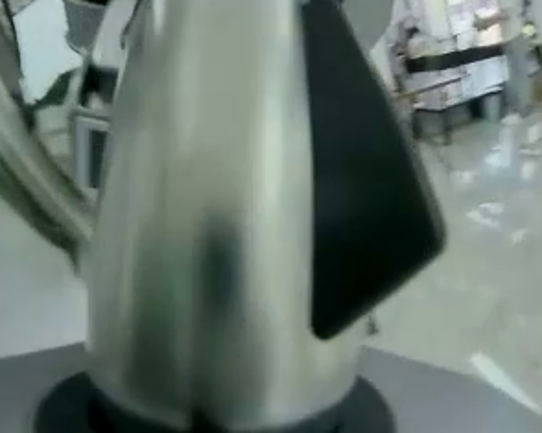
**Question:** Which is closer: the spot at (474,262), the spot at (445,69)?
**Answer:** spot at (474,262)

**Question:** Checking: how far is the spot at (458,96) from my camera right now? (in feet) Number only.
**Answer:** 8.2

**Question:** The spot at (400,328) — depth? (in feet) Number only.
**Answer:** 3.5

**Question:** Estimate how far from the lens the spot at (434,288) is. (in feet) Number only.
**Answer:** 3.9

